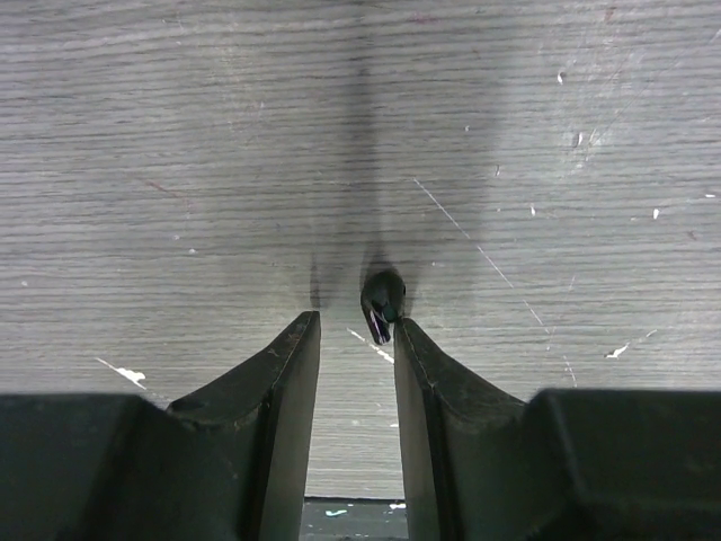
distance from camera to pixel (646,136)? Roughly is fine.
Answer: 110 mm
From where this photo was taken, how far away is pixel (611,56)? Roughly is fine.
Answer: 100 mm
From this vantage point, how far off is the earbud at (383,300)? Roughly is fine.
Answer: 141 mm
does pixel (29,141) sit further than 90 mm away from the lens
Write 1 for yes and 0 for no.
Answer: 1
